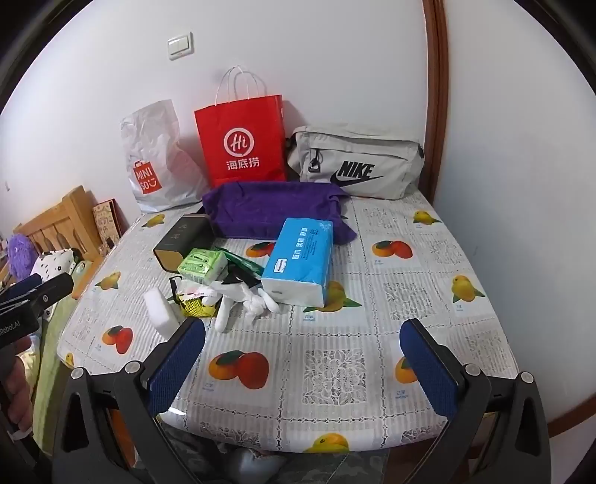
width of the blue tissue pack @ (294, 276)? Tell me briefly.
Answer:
About 0.09 m across.
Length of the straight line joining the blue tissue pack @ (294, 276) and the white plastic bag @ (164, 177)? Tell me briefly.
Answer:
Close to 0.48 m.
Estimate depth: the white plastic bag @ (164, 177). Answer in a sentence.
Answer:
It's roughly 0.52 m from the lens.
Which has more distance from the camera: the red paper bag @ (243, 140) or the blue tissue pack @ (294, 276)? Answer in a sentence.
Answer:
That's the red paper bag.
